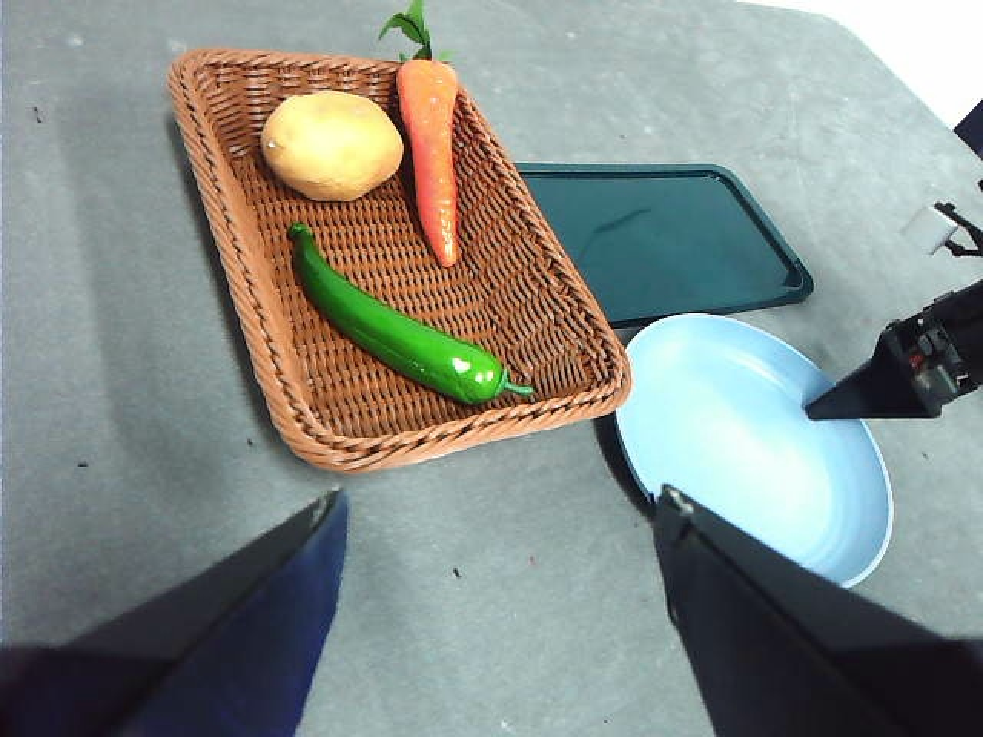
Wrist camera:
### Horizontal position check: is the flat dark-green tray at pixel (659, 238) right or left of the potato in the image?
(A) right (B) left
(A) right

### The dark-green pepper is the destination. Which way should the flat dark-green tray at pixel (659, 238) be pushed: left or right?
(A) left (B) right
(A) left

### Is the flat dark-green tray at pixel (659, 238) found to the left or right of the brown wicker basket at pixel (463, 439) in this wrist-cam image?
(A) left (B) right
(B) right

### Image-space vertical direction needed to move the brown wicker basket at pixel (463, 439) onto the potato: up or down?
(A) up (B) down
(A) up

### Is the potato narrow enough to fit between the fingers when they open to 10 cm?
(A) No (B) Yes
(B) Yes

### Given that the flat dark-green tray at pixel (659, 238) won't move, must the carrot go left or right to reach it?
(A) right (B) left
(A) right

